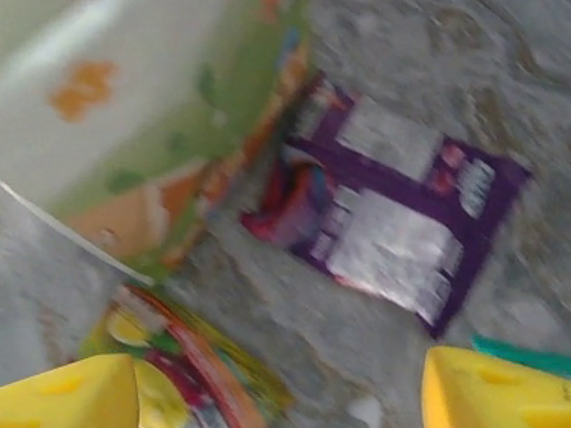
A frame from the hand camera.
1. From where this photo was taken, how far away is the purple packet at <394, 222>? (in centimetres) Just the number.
38.4
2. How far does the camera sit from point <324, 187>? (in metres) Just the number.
0.390
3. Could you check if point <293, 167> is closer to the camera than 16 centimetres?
no
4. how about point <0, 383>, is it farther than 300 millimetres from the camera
yes
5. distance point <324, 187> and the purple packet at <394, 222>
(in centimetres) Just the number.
5.0
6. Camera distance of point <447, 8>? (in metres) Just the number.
0.468
